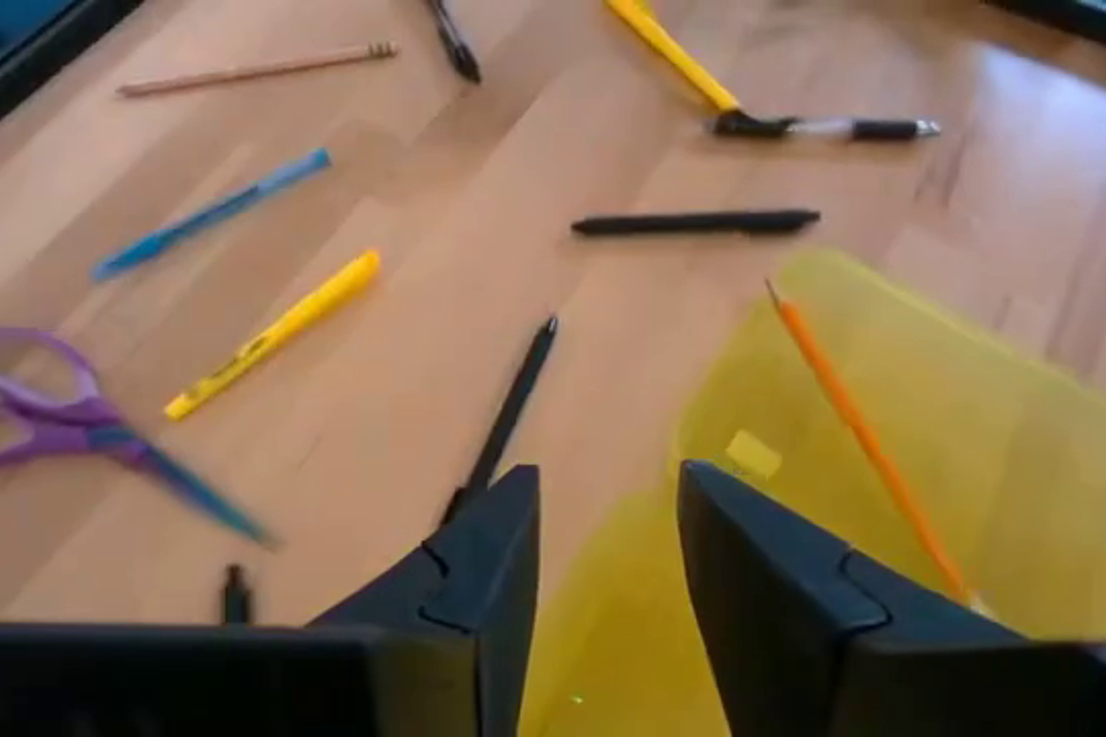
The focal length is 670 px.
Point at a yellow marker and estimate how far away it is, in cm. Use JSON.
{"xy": [275, 334], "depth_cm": 35.4}
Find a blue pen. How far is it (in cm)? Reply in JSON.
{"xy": [214, 213], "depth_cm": 39.5}
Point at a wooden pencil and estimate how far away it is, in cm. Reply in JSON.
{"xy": [252, 72], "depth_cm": 44.1}
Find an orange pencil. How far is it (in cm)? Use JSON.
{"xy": [865, 443], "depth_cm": 33.4}
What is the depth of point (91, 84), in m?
0.44
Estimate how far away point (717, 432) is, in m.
0.34
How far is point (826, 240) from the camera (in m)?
0.39
